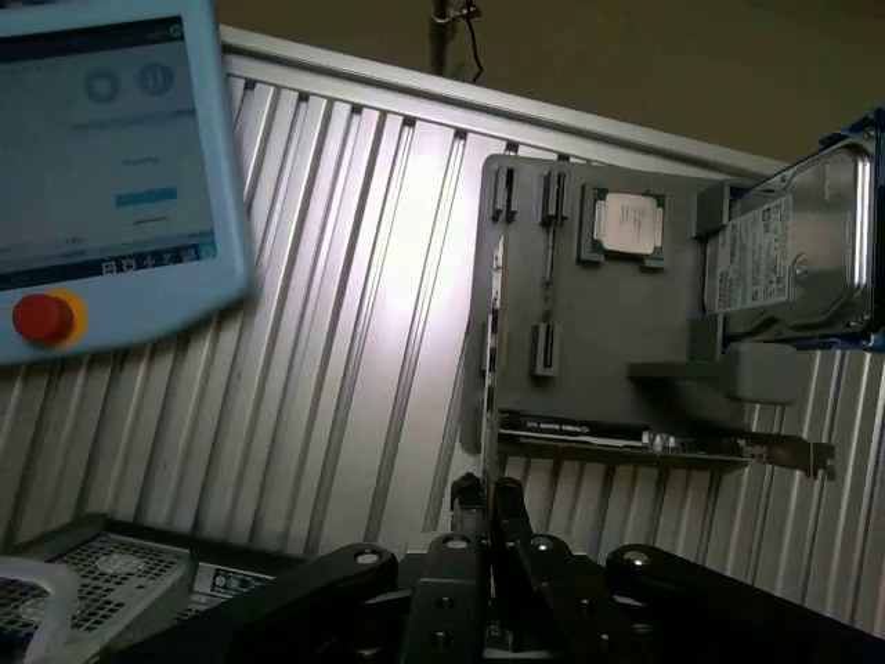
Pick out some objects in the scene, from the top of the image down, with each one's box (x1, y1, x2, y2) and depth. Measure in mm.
light blue tablet controller: [0, 0, 252, 364]; 351 mm
silver hard drive: [705, 134, 875, 340]; 298 mm

